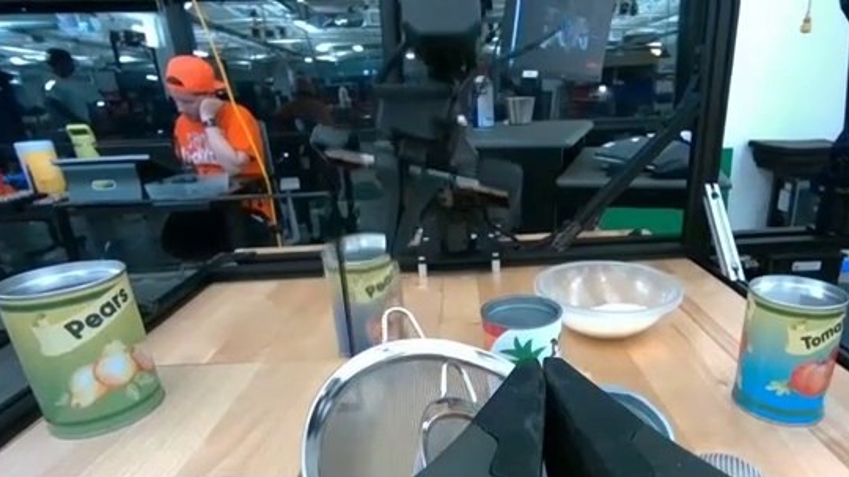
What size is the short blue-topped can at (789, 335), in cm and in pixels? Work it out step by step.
Actual span ~ 11.5 cm
Edge pixels: (772, 421), (802, 278)
Span in the image = sqrt((802 - 772)**2 + (421 - 278)**2) = 146 px
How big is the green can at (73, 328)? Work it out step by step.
Actual span ~ 11.5 cm
Edge pixels: (53, 267), (106, 431)
Span in the image = sqrt((106 - 53)**2 + (431 - 267)**2) = 172 px
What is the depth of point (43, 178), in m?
1.96
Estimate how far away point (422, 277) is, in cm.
73.8
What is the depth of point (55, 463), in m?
0.30
